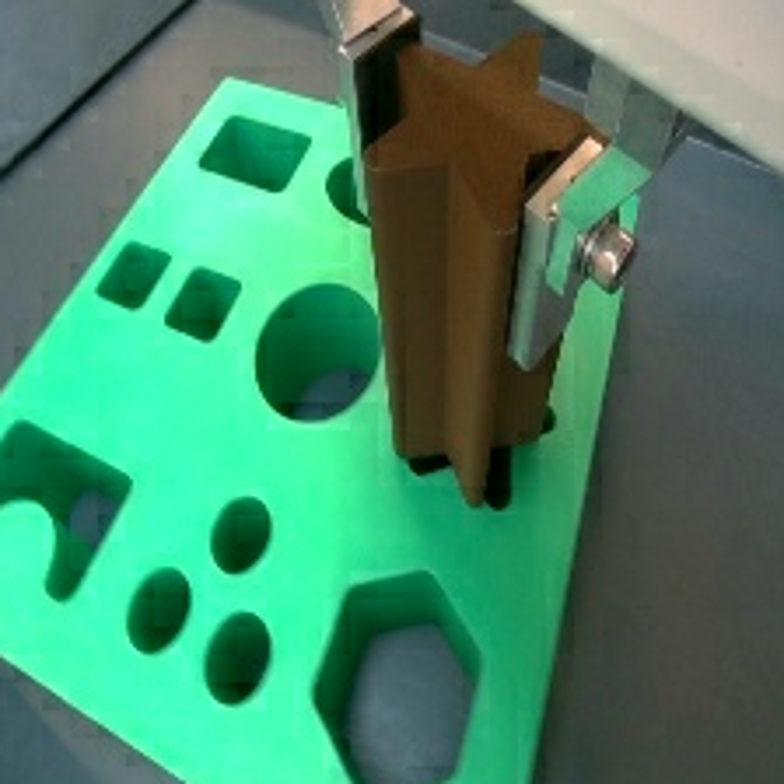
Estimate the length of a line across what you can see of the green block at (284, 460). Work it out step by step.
Real span ≈ 23.2 cm
Edge pixels: (61, 308), (555, 646)
Span in the image = √((555 - 61)² + (646 - 308)²) = 599 px
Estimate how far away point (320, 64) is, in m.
0.398
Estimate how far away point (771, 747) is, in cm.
20.1
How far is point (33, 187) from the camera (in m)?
0.356
